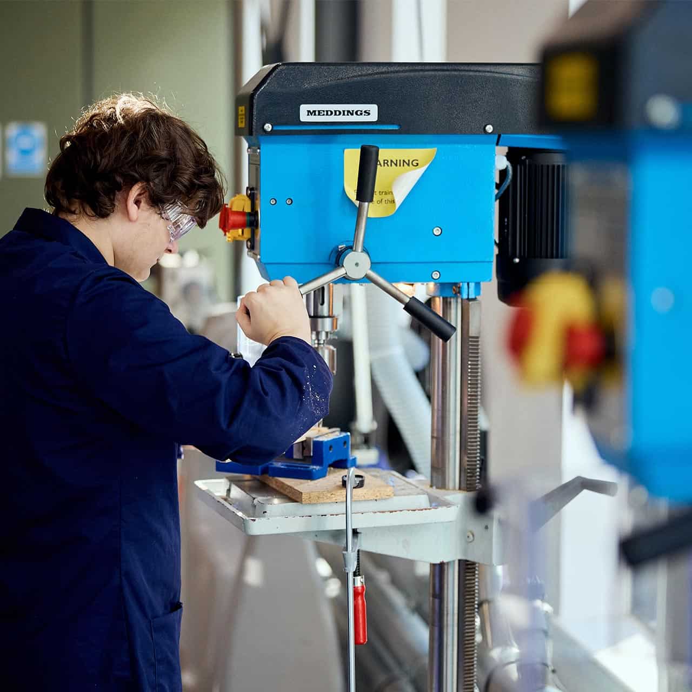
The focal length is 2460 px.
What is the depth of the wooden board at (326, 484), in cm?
345.7
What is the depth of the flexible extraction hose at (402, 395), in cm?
461.2
